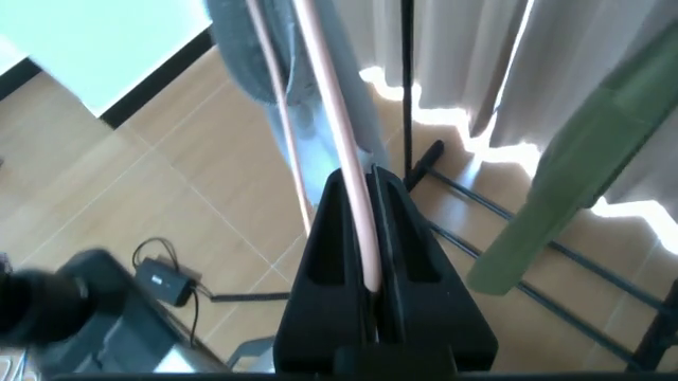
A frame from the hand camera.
Say the depth of the surface at [514, 330].
a) 1272mm b) 872mm c) 598mm d) 410mm
b)
Tell me the distance between the camera and the surface at [238, 143].
a) 1326mm b) 940mm
a)
Depth to the surface at [99, 278], please.
a) 130mm b) 451mm c) 843mm d) 242mm
b)
Check if the surface at [36, 254] is closer to camera than the surface at [554, 362].
a) No b) Yes
a)
Depth reading at the surface at [273, 286]?
a) 235mm b) 1110mm c) 510mm
b)
Compute the depth of the surface at [288, 260] in camera coordinates.
a) 2442mm b) 523mm c) 1130mm
c)
how far apart the surface at [288, 260] and the surface at [514, 330]
a) 671mm b) 346mm
a)
